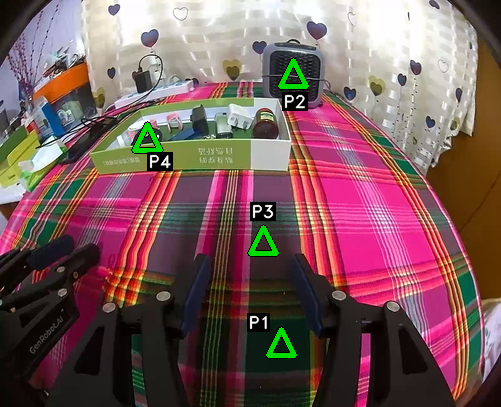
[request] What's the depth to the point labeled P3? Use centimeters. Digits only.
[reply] 13.8
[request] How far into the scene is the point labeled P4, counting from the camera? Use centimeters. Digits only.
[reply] 21.1
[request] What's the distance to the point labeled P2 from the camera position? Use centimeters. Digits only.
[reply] 27.8
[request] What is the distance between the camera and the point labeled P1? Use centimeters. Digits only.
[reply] 9.0
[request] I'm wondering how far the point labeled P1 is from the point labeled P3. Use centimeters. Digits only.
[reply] 7.3
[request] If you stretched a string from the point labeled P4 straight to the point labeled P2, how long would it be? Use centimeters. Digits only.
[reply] 26.7
